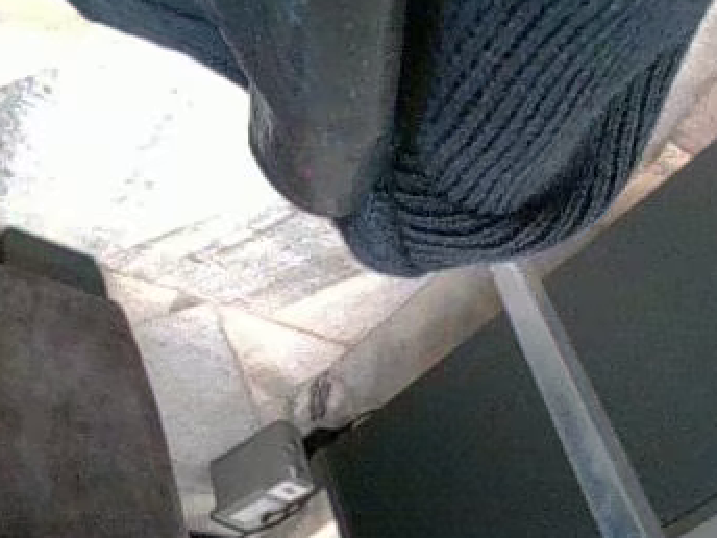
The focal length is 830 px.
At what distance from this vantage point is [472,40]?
6.1 centimetres

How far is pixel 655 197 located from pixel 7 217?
0.709m

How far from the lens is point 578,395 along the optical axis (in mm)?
461

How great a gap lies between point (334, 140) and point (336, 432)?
4.540ft

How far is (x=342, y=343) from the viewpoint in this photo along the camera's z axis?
128.7cm

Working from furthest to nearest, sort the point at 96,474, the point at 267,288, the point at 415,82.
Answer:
1. the point at 267,288
2. the point at 96,474
3. the point at 415,82

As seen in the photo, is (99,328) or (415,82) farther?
(99,328)

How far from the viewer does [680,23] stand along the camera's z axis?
61mm

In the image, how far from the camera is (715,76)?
3.564ft

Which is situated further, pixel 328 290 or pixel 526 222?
pixel 328 290

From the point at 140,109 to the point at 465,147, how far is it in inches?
34.03

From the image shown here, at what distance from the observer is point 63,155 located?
899mm

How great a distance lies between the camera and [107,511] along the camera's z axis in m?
0.786

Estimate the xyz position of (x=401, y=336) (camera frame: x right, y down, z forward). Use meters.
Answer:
(0.068, 0.105, 1.322)

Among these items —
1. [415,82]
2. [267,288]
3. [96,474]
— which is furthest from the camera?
[267,288]

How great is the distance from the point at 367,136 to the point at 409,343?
127.7cm

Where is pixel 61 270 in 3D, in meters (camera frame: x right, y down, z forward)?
(-0.335, 0.000, 0.952)

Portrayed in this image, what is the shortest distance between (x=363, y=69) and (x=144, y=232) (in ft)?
3.222

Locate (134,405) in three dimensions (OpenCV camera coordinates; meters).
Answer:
(-0.234, 0.142, 0.883)

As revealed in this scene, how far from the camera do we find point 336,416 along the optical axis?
1424 millimetres

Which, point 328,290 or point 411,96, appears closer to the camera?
point 411,96

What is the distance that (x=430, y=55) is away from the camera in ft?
0.208

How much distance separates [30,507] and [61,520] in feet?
0.099
